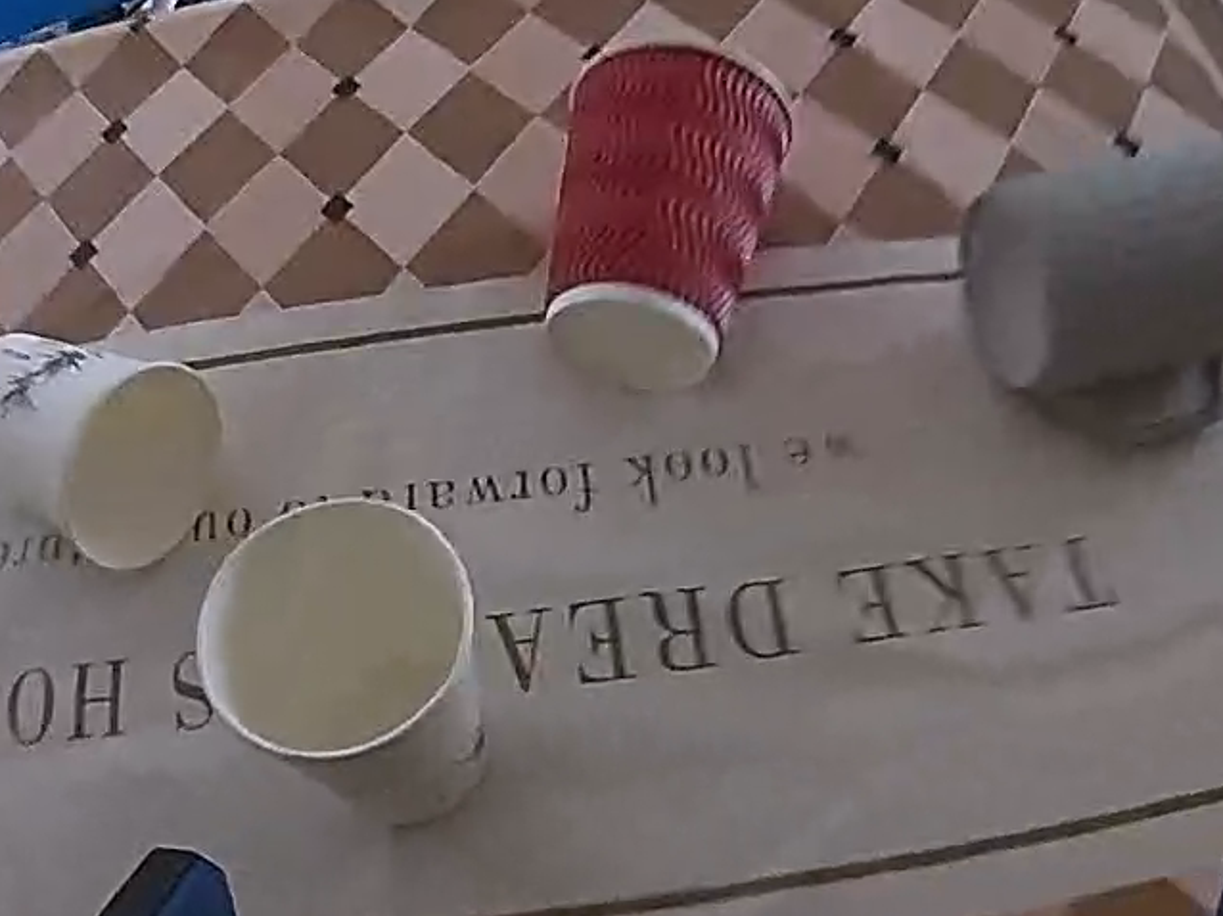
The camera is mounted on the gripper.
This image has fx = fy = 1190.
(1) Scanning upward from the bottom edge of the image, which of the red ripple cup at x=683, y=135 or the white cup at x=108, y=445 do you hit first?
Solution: the white cup
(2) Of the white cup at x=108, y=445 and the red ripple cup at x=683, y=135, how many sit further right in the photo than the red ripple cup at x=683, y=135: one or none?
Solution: none
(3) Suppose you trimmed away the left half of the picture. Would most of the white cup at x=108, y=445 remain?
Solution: no
